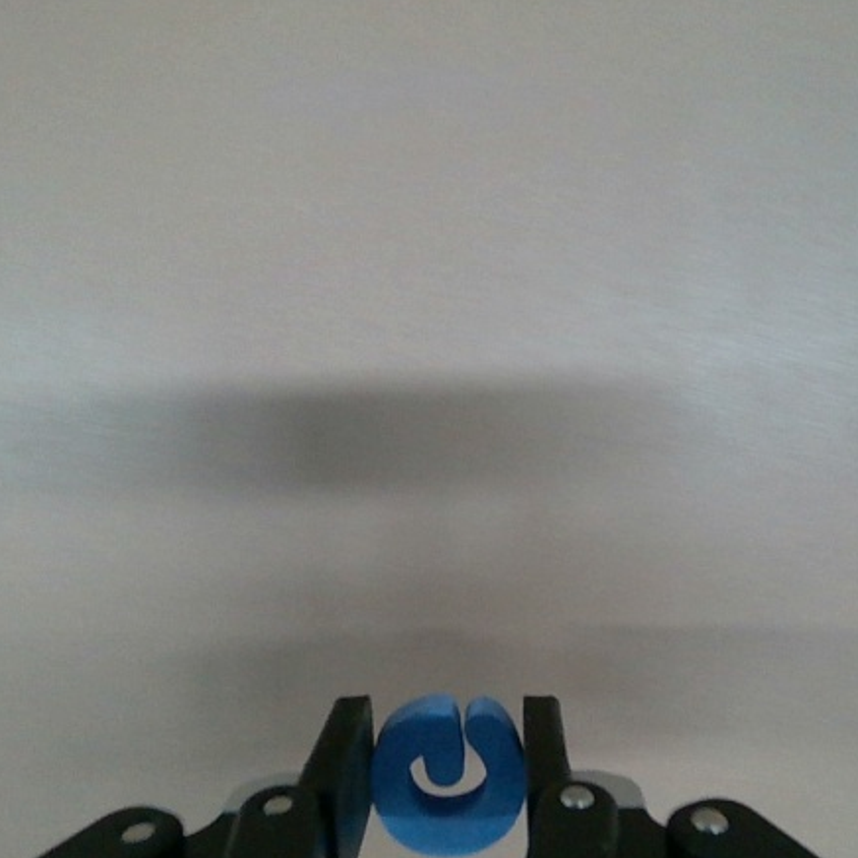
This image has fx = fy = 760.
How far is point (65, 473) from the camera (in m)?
0.217
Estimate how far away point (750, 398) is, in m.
0.200
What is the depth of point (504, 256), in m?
0.202
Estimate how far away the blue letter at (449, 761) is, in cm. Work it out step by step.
Physical size ≈ 2.9 cm
Opposite edges: (449, 695), (449, 857)
Apparent size = 857 - 695 = 162 px
Depth = focal length × physical size / apparent size = 760 × 2.9 / 162 = 13.6 cm
